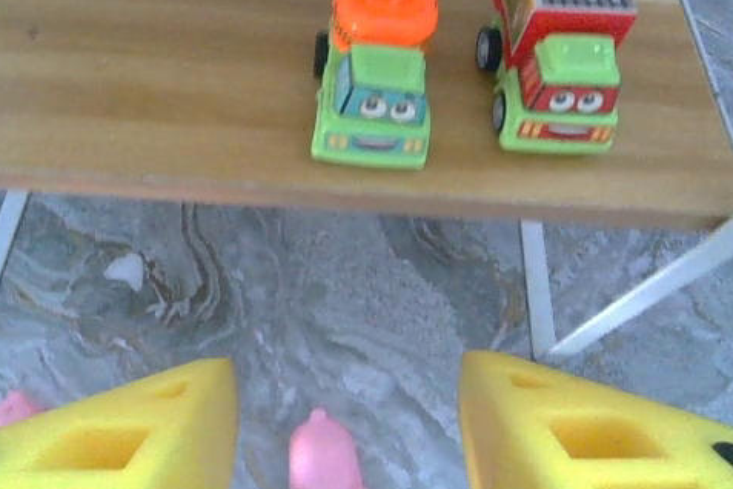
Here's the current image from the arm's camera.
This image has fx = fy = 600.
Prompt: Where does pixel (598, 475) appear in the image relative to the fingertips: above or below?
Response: below

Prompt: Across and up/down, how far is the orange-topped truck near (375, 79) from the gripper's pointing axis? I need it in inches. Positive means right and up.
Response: (0.3, 1.1)

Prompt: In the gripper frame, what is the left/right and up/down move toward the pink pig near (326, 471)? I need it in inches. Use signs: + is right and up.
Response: (-0.3, -5.8)

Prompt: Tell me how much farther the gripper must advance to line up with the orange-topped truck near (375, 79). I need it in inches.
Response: 2.6

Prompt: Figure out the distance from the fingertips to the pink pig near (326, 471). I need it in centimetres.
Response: 17.5

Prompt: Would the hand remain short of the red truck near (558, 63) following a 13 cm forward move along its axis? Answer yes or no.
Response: no

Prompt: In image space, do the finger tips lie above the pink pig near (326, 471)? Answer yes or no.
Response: yes

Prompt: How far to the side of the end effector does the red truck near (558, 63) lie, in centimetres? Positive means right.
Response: 5.1

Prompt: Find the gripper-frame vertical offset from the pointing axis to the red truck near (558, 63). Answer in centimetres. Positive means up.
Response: 3.0

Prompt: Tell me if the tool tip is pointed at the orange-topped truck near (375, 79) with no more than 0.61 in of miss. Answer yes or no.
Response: no

